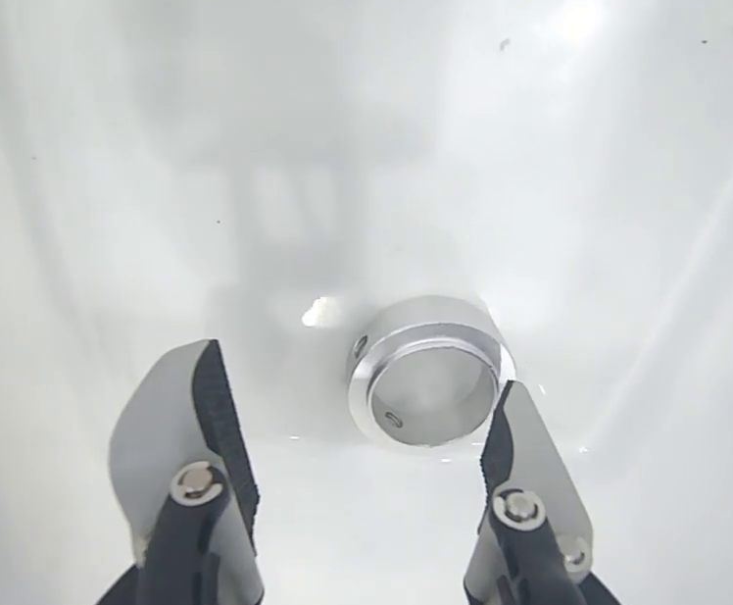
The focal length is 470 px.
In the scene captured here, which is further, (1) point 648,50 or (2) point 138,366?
(2) point 138,366

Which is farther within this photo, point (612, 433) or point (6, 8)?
point (612, 433)

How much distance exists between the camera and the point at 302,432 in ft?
0.503

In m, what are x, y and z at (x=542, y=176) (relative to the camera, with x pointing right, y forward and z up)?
(0.043, 0.121, 0.030)

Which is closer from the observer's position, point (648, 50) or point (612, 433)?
point (648, 50)

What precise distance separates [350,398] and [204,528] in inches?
2.57

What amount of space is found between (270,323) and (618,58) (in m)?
0.104

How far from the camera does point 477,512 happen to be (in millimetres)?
177

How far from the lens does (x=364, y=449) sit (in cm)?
15.9

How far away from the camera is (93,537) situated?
17.4 cm

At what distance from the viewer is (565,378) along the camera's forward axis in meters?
0.149

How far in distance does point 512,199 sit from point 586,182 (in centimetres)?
1.9

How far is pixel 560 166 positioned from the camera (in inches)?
4.73

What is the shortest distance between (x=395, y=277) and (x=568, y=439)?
0.091m

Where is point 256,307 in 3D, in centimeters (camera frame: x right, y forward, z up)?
(-3.1, 13.2, -0.1)

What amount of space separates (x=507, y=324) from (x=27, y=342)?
14.2 centimetres

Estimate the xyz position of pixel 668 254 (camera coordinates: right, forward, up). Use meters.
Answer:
(0.083, 0.132, 0.013)

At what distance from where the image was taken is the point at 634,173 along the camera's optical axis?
12.2 cm

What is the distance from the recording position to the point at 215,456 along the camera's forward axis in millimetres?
90

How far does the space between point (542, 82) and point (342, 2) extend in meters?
0.046

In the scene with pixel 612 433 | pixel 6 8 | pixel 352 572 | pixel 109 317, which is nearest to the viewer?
pixel 6 8

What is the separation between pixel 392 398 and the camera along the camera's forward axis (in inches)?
5.40

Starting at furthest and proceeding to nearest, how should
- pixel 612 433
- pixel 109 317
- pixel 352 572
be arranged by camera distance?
pixel 352 572, pixel 612 433, pixel 109 317
